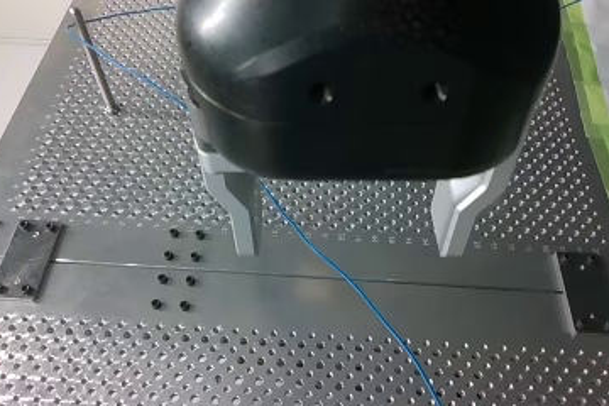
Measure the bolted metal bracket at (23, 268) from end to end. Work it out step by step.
True size ≈ 9.5 cm
Endpoints: (11, 298), (43, 222)
Size in pixels = √((43 - 11)² + (298 - 222)²) = 82 px
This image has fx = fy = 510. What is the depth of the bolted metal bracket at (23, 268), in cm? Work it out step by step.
Depth = focal length × true size / size in pixels = 510 × 9.5 / 82 = 59.1 cm
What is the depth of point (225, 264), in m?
0.581
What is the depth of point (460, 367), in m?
0.524
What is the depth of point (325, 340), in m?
0.536
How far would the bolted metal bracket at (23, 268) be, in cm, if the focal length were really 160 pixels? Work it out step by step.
Depth = focal length × true size / size in pixels = 160 × 9.5 / 82 = 18.5 cm
